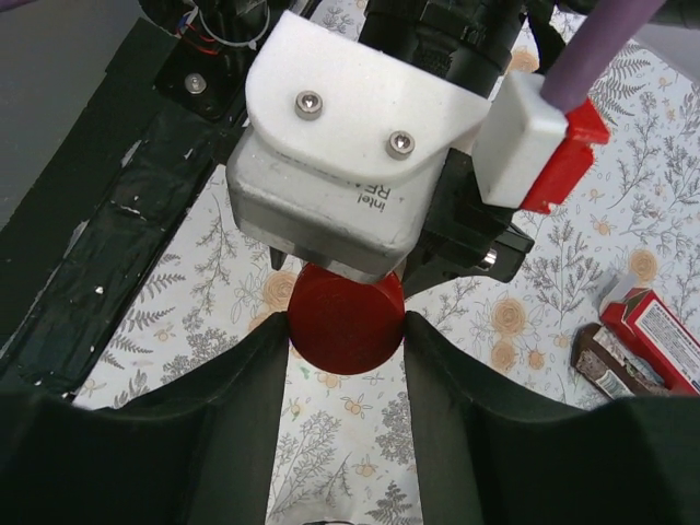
3D dist point (548, 36) to point (222, 233): 33 cm
depth of point (548, 36): 13 cm
point (490, 193) observed depth: 8 cm
less depth (point (315, 164) vs point (162, 308)): Point (315, 164)
point (385, 480) distance from viewpoint: 42 cm
